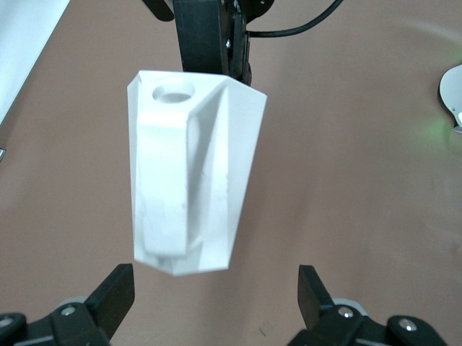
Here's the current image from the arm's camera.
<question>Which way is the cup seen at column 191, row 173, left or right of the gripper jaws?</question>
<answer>left</answer>
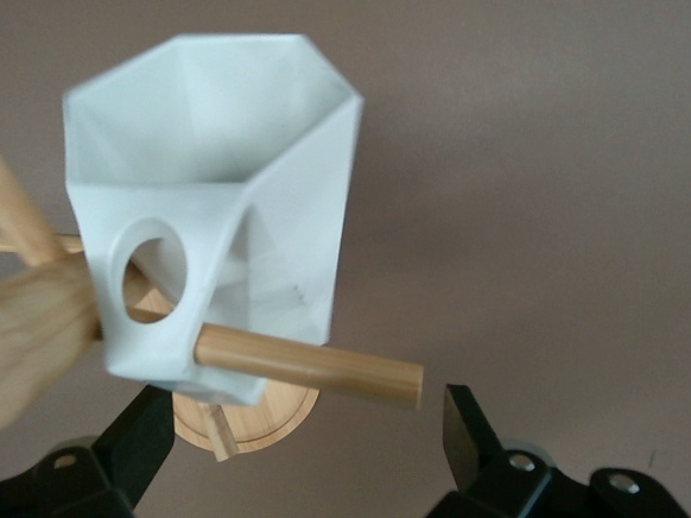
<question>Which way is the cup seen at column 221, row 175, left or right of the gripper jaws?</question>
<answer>left</answer>
